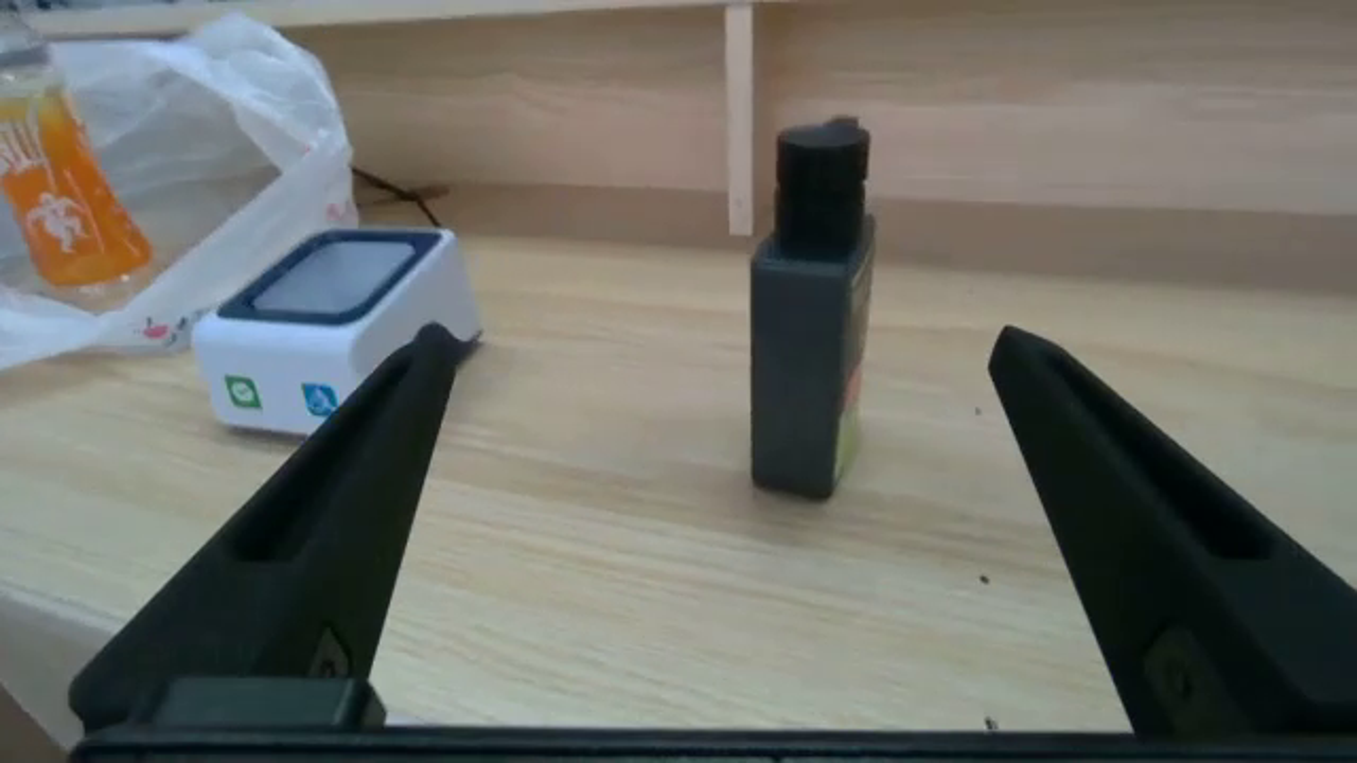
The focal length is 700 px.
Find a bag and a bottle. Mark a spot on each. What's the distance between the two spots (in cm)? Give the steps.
Bag: pixel (200, 172), depth ≈ 63.3 cm
Bottle: pixel (817, 253), depth ≈ 23.5 cm
Gap in the image plane ≈ 50.0 cm
Depth gap = 63.3 − 23.5 = 39.8 cm
Total distance = √(gap in the image plane² + depth gap²) = √(50.0² + 39.8²) = 63.9 cm
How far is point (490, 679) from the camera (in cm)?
23.3
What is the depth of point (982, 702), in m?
0.213
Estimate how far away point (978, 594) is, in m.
0.244
